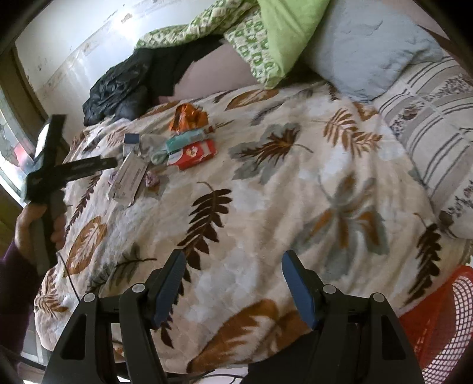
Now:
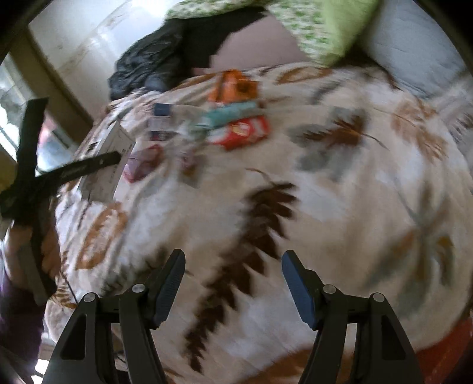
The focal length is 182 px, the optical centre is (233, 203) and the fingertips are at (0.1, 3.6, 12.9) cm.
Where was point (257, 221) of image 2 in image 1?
[202, 217]
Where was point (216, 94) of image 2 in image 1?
[173, 125]
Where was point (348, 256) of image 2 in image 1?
[269, 234]
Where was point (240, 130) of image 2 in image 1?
[191, 153]
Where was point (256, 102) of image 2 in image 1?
[204, 129]
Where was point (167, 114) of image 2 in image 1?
[136, 142]
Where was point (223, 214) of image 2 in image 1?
[178, 215]
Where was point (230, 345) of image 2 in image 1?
[189, 312]
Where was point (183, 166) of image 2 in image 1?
[149, 184]
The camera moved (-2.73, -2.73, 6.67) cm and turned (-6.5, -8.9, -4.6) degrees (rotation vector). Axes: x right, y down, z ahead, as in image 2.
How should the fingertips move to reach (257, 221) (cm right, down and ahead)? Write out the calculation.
Same point in image 1: (202, 217)
Lens distortion: small
Corrected for the turn = (202, 217) rotated by (6.5, 8.9, 4.6) degrees = (230, 195)
Disparity in x = 230 − 257 = -27 px
Pixels from centre = 230 − 233 = -3 px
Depth = (focal length × move right − pixels from centre × move ahead) / disparity = (182 × (-2.73) − (-3) × 6.67) / (-27) = (-496.86 − (-20.01)) / (-27) = -476.85 / (-27) = 17.7 cm
Right of the camera = (x − centre x) × depth / focal length = (257 − 233) × 17.7 / 182 = 2.3 cm
Down from the camera = (y − centre y) × depth / focal length = (221 − 203) × 17.7 / 182 = 1.8 cm
From the fingertips = (right, down, depth) − fingertips = (2.3, 1.8, 17.7) − (0.1, 3.6, 12.9) = (2.2, -1.8, 4.8) cm
Would the fingertips close on that exact spot? no
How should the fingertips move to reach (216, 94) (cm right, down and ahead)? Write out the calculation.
Same point in image 1: (173, 125)
Lens distortion: too large to triangulate
Estimated depth ≈ 24.8 cm
Right of the camera ≈ -2.6 cm
Down from the camera ≈ -17.1 cm
From the fingertips = (right, down, depth) − fingertips = (-2.6, -17.1, 24.8) − (0.1, 3.6, 12.9) = (-2.7, -20.7, 11.9) cm
Would the fingertips close on that exact spot? no
